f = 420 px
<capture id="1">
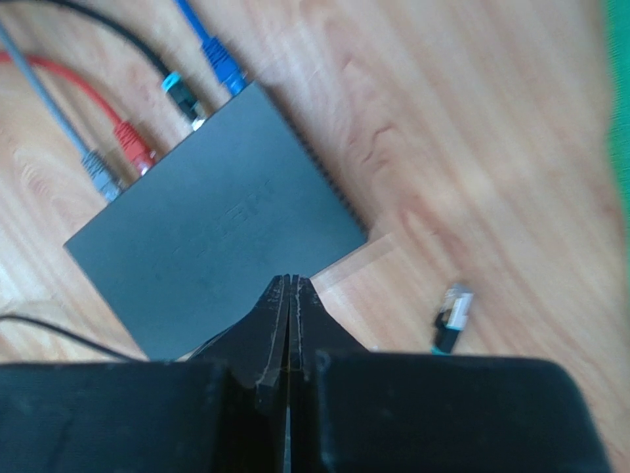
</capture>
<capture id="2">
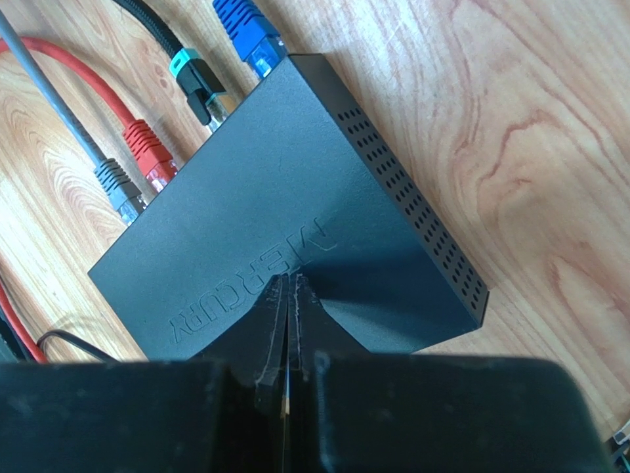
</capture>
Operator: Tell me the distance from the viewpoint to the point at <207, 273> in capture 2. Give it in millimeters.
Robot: 171 millimeters
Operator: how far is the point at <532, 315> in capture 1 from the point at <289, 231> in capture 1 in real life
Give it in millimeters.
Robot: 142 millimeters
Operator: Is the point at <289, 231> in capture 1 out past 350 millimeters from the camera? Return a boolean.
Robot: False
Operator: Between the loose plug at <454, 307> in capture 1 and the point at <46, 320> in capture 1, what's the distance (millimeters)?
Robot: 285 millimeters
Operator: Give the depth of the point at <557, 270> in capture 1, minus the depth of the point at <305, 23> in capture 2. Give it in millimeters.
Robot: 89 millimeters
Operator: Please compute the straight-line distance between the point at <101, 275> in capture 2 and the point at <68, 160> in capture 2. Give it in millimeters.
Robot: 71 millimeters
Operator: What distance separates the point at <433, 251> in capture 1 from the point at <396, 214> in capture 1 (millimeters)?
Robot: 30 millimeters
